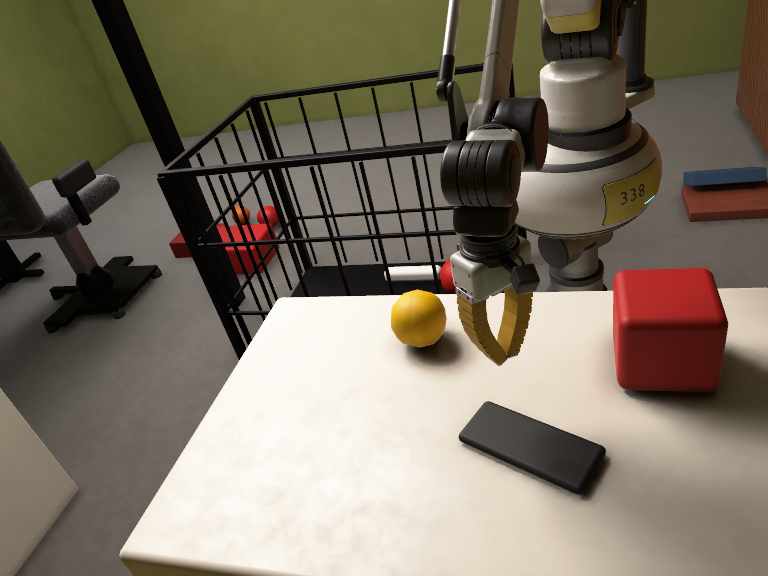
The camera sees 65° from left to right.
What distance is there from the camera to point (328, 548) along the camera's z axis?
73.9cm

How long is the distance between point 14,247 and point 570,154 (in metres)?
4.10

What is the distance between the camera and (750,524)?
657 mm

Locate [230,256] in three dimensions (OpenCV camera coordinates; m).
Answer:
(-0.781, -0.160, 3.044)

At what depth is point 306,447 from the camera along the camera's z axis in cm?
88.2

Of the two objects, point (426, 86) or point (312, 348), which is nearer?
point (312, 348)

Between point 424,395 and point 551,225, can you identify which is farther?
point 551,225

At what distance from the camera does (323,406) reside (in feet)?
3.10

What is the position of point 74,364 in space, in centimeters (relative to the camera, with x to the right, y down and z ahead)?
(-142.1, 35.1, 274.6)

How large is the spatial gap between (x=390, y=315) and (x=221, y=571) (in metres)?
0.52

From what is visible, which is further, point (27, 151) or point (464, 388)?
point (27, 151)

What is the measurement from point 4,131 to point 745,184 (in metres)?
4.70

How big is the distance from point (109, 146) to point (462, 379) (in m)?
5.21

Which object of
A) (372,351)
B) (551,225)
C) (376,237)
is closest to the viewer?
(372,351)

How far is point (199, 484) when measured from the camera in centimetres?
86.6

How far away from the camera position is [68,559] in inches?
73.34

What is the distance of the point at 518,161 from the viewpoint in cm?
63.1

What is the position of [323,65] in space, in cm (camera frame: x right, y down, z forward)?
(-47.2, -173.5, 466.2)

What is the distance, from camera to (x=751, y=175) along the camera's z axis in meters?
2.66

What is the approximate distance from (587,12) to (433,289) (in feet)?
5.57

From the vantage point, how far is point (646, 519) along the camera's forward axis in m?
0.69

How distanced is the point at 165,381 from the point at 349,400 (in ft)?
5.88

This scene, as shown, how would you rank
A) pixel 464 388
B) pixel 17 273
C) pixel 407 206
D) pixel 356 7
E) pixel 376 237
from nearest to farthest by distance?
pixel 464 388 → pixel 376 237 → pixel 407 206 → pixel 17 273 → pixel 356 7
